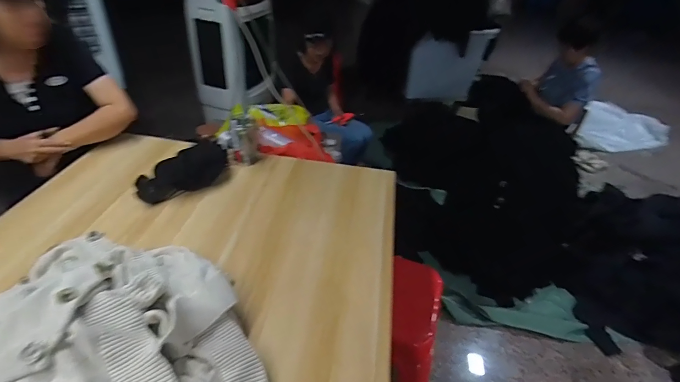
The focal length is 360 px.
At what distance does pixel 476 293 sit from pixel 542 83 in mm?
1322

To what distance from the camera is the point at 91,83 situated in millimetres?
1126

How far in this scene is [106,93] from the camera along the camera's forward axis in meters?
1.15

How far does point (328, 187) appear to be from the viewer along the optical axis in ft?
3.62

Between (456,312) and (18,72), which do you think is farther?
(456,312)

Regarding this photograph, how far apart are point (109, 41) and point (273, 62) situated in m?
0.88

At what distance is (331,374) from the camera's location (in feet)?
2.22

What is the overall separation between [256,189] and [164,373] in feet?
2.03

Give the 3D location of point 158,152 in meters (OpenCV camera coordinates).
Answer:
(-0.593, -0.126, 1.180)

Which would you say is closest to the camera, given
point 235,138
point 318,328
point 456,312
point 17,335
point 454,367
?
point 17,335

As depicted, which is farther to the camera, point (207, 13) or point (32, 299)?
point (207, 13)

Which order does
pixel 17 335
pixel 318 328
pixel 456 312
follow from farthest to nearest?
pixel 456 312, pixel 318 328, pixel 17 335

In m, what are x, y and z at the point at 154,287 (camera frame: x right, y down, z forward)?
(-0.329, 0.171, 0.642)

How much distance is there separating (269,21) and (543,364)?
7.441ft

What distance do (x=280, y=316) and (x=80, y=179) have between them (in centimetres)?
74.2

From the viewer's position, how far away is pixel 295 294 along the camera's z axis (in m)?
0.83

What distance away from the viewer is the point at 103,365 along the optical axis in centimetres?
52.7

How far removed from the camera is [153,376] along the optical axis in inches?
21.26

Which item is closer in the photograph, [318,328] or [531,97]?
[318,328]

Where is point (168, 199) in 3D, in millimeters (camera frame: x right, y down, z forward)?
(-475, 24, 1000)

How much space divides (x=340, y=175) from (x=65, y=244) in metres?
0.72

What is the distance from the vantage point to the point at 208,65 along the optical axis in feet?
7.08

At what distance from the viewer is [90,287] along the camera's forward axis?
59.1 centimetres
